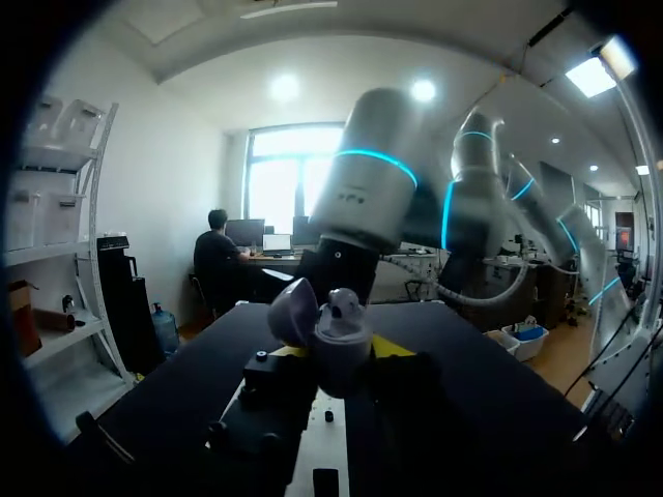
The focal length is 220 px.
Which one is less deep in the scene, the point at (221,393) or the point at (241,86)? Tell me briefly. Going with the point at (221,393).
Please tell me the depth of the point at (204,225) as seen from the camera. Tell me briefly. Estimated at 2.38 m.
how far between the point at (178,247) and the point at (221,393)
Tell me briefly. 2.30 m
What's the 3D distance the point at (155,225) to the point at (241,86)? Tell me briefly. Straight line: 1.71 m.
Estimate the distance from the camera to the point at (178,247). Tell me briefly. Around 1.88 m.
In this picture, how far from the camera is the point at (233,179)? Tell me briefly. Maybe 2.84 m.
What is the depth value of the point at (155,225)? Answer in a sentence. I'd estimate 1.51 m.
how far away is the point at (269,264) from the camera in this shot
Answer in a sentence. It's about 2.09 m away.
